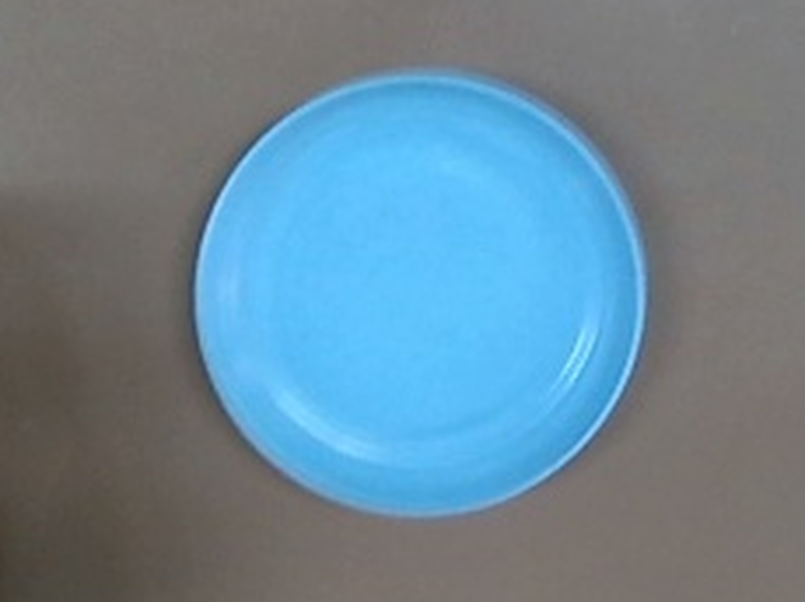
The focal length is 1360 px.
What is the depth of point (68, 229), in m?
0.627
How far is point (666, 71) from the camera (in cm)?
61.1
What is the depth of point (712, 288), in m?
0.624
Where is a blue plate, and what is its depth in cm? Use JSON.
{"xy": [421, 253], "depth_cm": 61.6}
